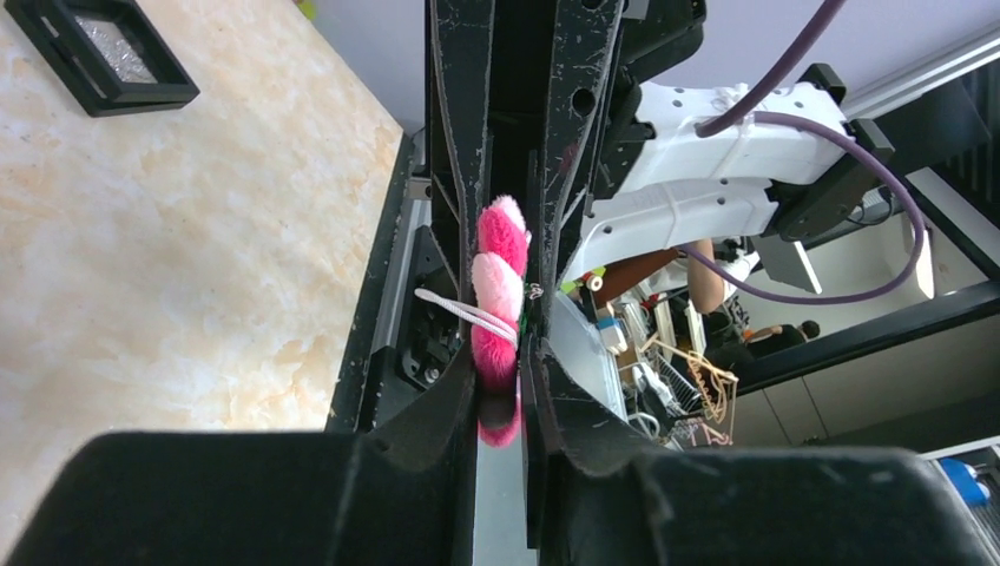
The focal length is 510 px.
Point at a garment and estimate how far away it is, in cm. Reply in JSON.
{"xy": [782, 341], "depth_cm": 403.1}
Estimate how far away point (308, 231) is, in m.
0.414
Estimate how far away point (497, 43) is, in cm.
16.8
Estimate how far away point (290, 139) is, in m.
0.441
